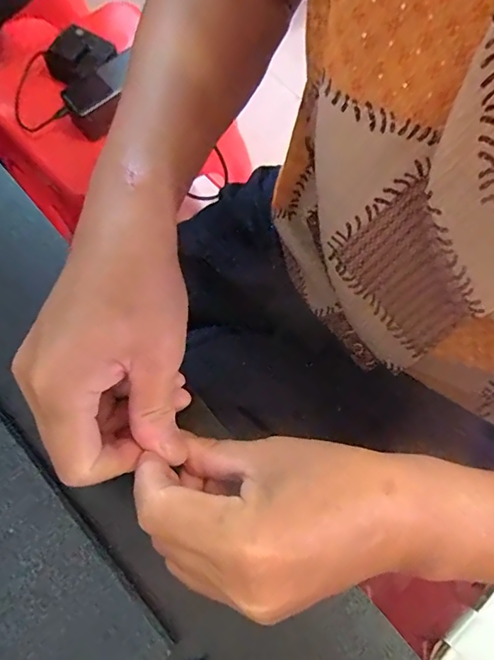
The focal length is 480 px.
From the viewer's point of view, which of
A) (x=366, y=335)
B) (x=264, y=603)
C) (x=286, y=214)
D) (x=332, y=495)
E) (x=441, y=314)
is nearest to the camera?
(x=264, y=603)

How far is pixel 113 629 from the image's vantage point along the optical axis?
209 millimetres

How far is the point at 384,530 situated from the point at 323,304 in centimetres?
20.8

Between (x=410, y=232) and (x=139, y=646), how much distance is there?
25.3 centimetres

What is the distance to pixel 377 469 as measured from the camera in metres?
0.20

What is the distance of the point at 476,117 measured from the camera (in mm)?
195

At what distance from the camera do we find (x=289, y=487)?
191mm

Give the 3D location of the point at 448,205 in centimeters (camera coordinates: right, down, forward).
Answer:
(9.1, -5.5, 22.5)

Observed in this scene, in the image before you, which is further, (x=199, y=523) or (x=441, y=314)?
(x=441, y=314)

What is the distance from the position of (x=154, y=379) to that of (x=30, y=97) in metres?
0.69

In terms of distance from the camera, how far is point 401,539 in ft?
0.63

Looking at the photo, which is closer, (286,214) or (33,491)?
(33,491)

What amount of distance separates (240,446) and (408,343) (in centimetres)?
14.3

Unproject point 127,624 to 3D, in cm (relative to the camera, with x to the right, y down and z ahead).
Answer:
(-5.6, 13.7, 21.1)

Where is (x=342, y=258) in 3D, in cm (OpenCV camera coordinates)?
(5.7, -4.2, 29.6)

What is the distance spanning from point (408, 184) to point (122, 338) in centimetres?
16.5

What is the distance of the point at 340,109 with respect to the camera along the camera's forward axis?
0.772ft

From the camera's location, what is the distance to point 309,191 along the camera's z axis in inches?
15.37

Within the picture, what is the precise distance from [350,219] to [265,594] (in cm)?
19.7

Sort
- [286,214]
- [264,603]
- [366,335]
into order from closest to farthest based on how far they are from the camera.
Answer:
[264,603] → [366,335] → [286,214]

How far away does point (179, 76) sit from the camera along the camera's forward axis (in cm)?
25.9

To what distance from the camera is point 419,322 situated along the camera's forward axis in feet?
0.99

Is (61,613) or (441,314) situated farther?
(441,314)
